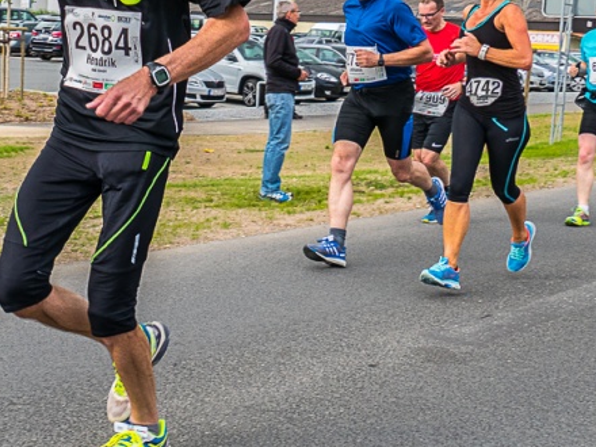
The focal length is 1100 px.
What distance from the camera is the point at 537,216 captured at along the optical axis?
432 inches

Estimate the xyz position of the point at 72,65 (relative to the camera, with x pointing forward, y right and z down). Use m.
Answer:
(3.74, -0.78, -0.55)

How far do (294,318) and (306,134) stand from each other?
14799 millimetres

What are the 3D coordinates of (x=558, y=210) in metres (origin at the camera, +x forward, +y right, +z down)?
(11.37, 2.53, -0.14)

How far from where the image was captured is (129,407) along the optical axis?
3.98 m

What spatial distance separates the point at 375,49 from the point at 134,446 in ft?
15.8

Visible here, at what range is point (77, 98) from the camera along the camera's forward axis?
3.70 meters

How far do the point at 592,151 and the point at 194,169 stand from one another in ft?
17.1

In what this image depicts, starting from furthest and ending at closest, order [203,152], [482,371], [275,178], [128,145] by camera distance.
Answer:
[203,152]
[275,178]
[482,371]
[128,145]

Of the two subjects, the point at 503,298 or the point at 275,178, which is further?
the point at 275,178

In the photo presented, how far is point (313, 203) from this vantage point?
1095 cm

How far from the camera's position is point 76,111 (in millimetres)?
3697

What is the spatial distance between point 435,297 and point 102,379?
2784mm

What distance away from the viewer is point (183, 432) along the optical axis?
428cm

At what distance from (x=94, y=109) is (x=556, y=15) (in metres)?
18.8

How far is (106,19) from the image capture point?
361 cm

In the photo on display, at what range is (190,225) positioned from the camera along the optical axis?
9361 millimetres

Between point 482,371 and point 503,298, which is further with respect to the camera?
point 503,298

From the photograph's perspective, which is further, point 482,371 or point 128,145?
point 482,371

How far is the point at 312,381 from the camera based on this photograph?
505 centimetres

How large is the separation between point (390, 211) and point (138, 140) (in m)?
7.32

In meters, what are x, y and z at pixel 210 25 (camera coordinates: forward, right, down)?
(3.51, -0.28, -0.64)

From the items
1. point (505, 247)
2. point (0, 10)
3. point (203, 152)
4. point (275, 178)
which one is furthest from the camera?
point (0, 10)
